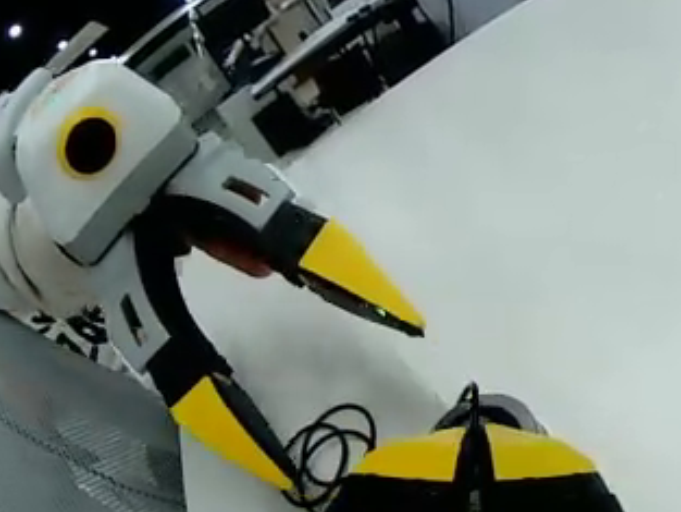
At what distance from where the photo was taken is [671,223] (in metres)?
0.163

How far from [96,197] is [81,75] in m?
0.048

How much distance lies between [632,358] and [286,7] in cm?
419.0

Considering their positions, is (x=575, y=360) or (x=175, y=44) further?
(x=175, y=44)

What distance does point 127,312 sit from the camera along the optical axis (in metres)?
0.175

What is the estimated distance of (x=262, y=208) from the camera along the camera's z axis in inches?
6.85

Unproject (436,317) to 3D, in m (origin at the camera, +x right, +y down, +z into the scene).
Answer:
(0.047, 0.031, 0.224)

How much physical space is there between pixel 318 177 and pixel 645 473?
434mm

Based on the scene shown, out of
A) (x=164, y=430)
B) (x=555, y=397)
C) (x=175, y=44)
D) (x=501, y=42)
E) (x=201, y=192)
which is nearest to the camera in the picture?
(x=555, y=397)

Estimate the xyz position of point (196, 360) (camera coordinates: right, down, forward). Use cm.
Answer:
(-5.2, 3.7, 15.5)

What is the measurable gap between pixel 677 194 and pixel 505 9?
200.5 cm

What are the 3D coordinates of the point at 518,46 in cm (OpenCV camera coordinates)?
(19.1, -23.3, 44.6)

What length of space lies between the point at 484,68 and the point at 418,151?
0.156 m

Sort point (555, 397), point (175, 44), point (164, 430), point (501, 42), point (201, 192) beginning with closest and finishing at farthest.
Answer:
point (555, 397) < point (201, 192) < point (164, 430) < point (501, 42) < point (175, 44)

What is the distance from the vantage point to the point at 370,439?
0.629ft

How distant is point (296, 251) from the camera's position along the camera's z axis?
0.161 meters

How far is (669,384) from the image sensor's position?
120 millimetres

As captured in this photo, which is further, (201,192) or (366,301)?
(201,192)

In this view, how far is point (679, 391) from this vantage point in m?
0.116

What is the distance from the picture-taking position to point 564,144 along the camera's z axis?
0.258 m

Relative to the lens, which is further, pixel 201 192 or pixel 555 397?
pixel 201 192

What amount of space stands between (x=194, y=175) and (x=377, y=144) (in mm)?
301

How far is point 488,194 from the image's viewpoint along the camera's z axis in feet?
0.892
